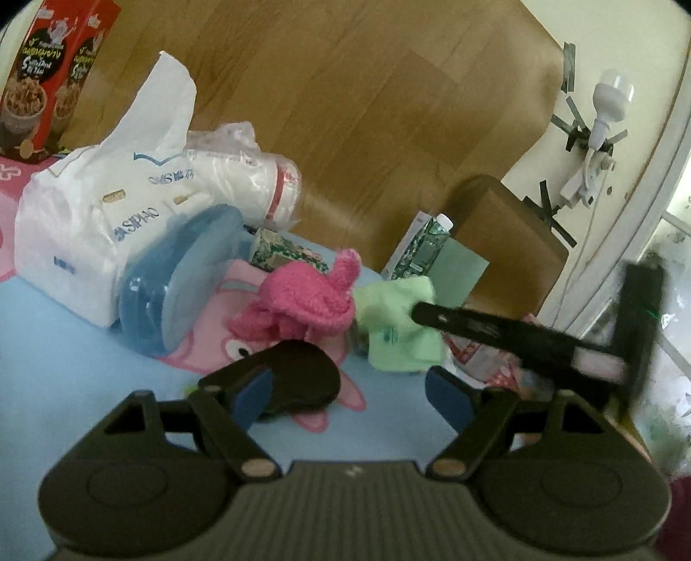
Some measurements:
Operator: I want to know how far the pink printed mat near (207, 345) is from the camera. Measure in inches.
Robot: 6.7
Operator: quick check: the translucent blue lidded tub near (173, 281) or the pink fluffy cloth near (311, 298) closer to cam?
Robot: translucent blue lidded tub
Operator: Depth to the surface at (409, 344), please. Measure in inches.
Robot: 9.4
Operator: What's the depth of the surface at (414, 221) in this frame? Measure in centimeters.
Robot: 46.4
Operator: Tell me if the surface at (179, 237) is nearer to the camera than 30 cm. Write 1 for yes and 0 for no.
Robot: 1
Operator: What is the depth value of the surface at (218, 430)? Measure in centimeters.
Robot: 7.0
